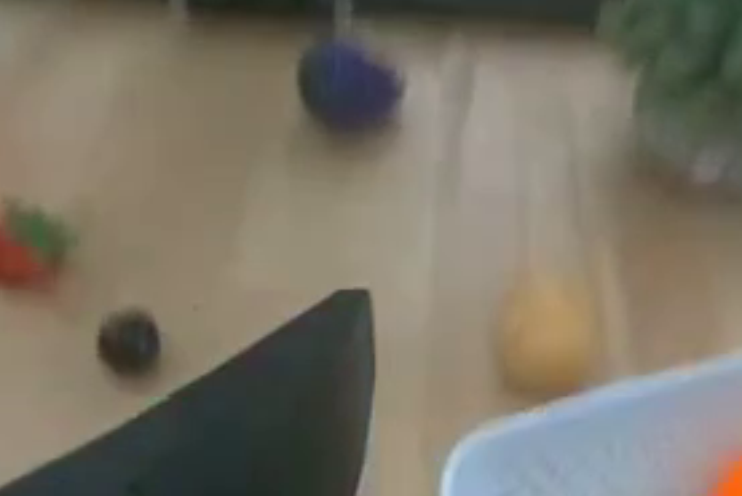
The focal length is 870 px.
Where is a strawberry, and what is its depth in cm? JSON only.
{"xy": [25, 250], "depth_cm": 37.7}
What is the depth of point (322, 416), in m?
0.085
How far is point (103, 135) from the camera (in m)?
0.472
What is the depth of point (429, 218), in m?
0.454
